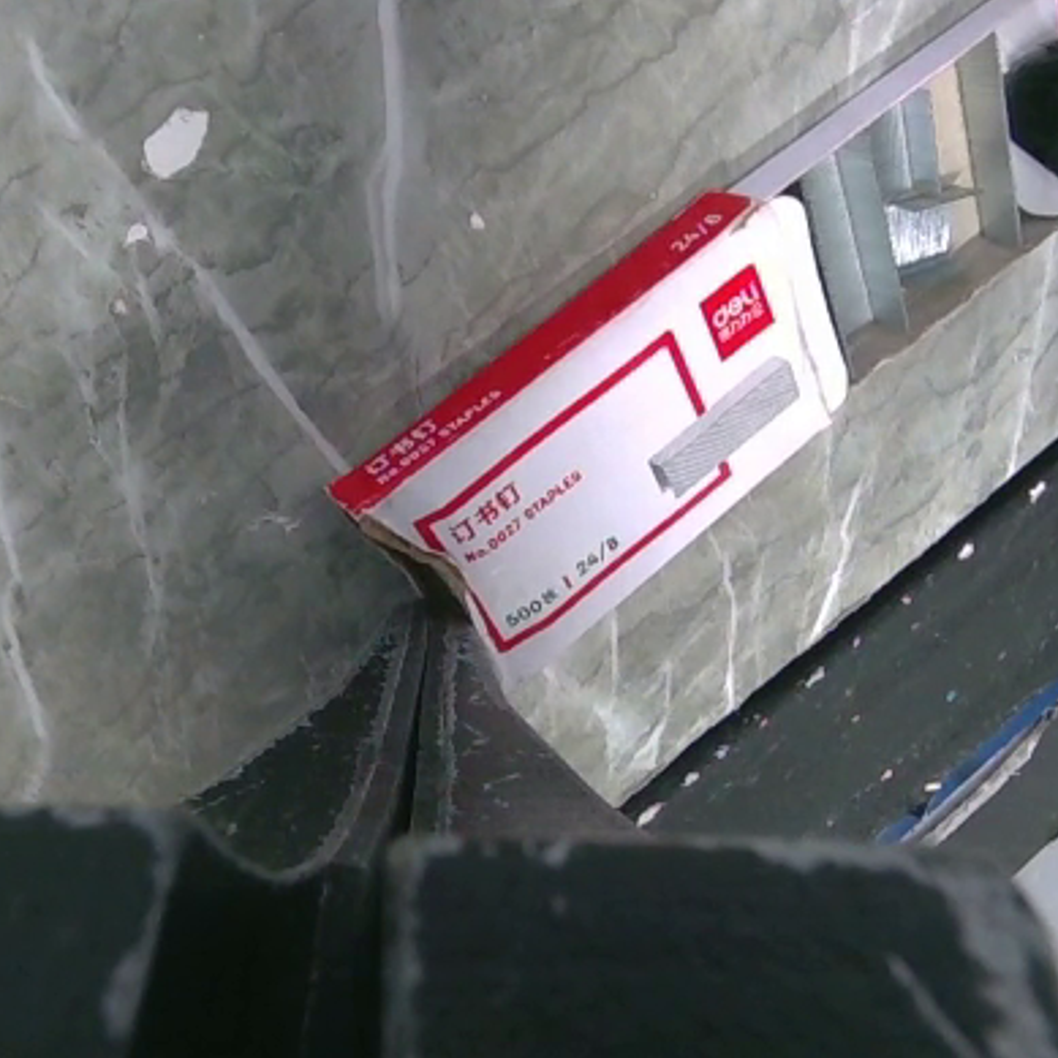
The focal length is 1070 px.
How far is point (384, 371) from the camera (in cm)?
13.5
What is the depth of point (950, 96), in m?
0.160
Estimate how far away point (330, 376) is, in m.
0.132
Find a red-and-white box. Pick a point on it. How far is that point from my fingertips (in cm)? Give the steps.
Where the fingertips would meet: at (432, 631), depth ≈ 14.9 cm
Red-and-white box: at (553, 482), depth ≈ 14.0 cm
Ahead = object depth − fingertip depth = 14.0 − 14.9 = -0.9 cm
Right of the fingertips ≈ 1.6 cm
Down from the fingertips ≈ -2.1 cm
Total distance = √(ahead² + right² + down²) = √((-0.9)² + 1.6² + (-2.1)²) = 2.8 cm
